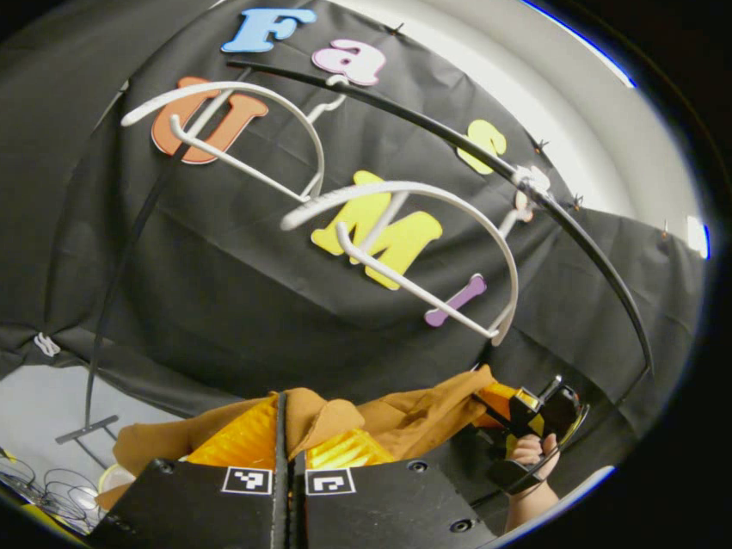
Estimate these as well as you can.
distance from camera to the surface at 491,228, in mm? 233 mm.
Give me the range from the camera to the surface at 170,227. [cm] 60.2 cm.
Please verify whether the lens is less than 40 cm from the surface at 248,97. No.
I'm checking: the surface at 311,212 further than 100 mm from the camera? Yes.
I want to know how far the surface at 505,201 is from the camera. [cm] 81.7 cm.
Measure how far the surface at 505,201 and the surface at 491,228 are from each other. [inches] 28.6 in.
